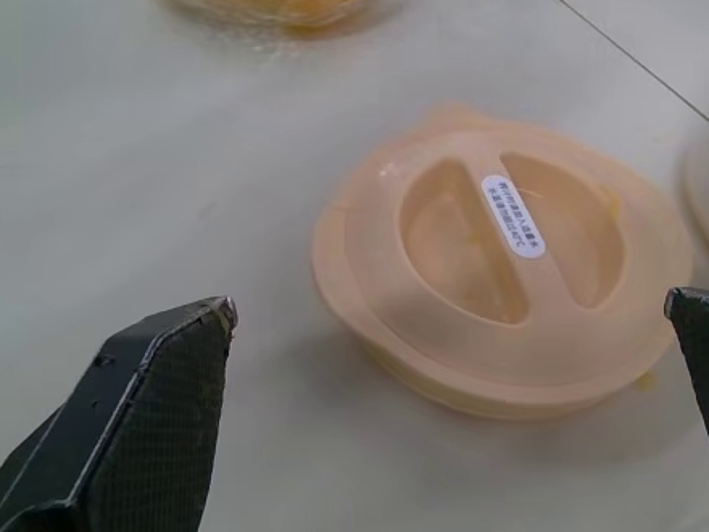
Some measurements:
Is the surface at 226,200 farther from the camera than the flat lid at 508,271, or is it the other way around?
The surface at 226,200 is deeper.
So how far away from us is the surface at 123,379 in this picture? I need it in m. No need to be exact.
Maybe 0.07 m.
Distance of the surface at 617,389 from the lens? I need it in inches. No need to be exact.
I'd say 8 in.
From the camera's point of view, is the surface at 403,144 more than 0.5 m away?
No.
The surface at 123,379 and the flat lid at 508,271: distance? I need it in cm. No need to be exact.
I'd say 17 cm.
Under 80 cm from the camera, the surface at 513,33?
Yes.
